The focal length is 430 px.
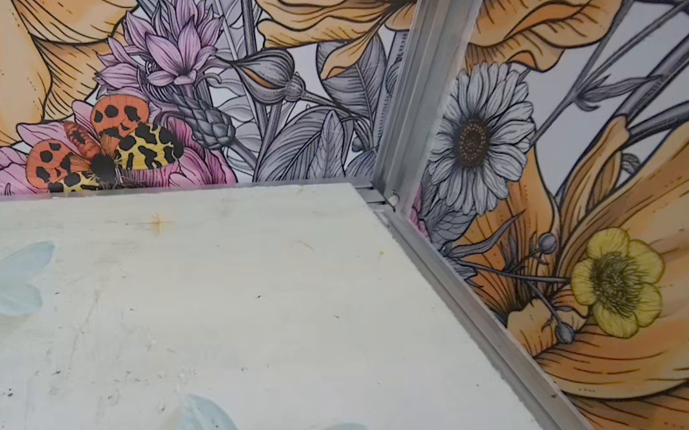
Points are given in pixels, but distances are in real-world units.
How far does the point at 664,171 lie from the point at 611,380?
0.413 ft

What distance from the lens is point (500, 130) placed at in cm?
42.5

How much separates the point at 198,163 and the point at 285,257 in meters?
0.167

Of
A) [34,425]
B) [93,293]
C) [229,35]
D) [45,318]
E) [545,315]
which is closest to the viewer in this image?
[34,425]

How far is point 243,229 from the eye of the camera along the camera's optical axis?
368 millimetres

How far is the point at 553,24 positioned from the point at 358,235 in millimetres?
189

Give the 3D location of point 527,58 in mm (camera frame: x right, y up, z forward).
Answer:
(129, 105, 403)

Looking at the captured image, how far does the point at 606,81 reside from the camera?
1.145 ft

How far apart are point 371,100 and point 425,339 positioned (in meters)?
0.267

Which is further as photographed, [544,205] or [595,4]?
[544,205]

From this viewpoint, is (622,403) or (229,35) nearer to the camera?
(622,403)

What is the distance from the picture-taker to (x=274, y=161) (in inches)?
19.01

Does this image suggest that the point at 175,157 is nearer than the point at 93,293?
No

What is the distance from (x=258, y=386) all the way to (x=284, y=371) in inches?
0.79

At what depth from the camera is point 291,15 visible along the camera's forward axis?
16.57 inches

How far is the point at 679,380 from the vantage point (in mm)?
299

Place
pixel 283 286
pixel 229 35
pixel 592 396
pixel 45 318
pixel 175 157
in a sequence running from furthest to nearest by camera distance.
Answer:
pixel 175 157, pixel 229 35, pixel 592 396, pixel 283 286, pixel 45 318

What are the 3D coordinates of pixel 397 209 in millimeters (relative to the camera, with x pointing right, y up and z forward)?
(54, 1, 535)

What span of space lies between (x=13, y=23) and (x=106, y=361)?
0.907ft

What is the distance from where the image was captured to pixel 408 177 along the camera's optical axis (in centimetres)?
52.0

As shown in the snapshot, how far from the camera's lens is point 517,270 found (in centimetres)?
40.4

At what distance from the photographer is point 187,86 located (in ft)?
1.336

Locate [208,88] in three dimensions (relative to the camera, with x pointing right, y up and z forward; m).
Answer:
(-0.130, 0.111, 0.417)
